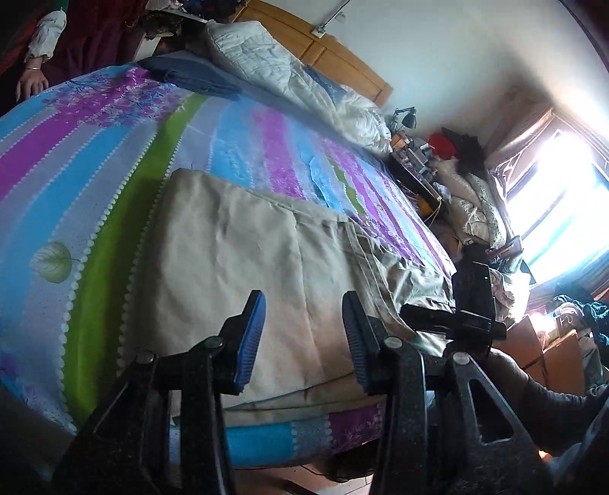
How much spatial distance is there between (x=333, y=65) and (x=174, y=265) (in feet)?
5.674

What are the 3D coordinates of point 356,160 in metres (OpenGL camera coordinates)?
(0.229, 0.338, -0.915)

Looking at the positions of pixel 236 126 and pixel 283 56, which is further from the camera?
pixel 283 56

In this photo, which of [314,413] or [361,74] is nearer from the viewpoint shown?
[314,413]

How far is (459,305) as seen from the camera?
23.3cm

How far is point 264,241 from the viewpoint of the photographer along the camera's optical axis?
0.255 metres

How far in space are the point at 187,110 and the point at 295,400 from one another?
1.695 feet

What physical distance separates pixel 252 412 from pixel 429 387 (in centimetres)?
13.6

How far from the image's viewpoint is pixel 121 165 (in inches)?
8.10

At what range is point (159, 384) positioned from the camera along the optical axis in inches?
2.42

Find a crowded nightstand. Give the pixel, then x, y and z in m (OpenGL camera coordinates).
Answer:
(415, 160), at (0.888, 0.633, -1.586)

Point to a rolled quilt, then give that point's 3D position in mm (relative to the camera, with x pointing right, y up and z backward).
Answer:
[289, 72], at (-58, 886, -995)

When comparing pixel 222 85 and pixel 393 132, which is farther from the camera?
pixel 393 132

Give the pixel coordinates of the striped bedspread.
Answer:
(95, 198)

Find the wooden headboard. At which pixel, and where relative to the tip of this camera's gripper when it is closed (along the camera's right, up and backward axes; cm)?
(343, 61), offset (30.0, 131.8, -115.1)

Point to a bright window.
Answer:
(560, 198)

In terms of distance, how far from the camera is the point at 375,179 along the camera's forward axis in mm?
905

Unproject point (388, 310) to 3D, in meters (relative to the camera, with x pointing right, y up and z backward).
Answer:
(0.124, -0.097, -0.305)

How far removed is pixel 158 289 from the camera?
0.148 metres

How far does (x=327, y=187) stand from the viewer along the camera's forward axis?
1.725ft

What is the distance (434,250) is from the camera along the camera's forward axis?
0.734 m

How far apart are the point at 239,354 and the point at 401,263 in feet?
1.349

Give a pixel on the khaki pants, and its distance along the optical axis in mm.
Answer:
[244,274], 210 mm
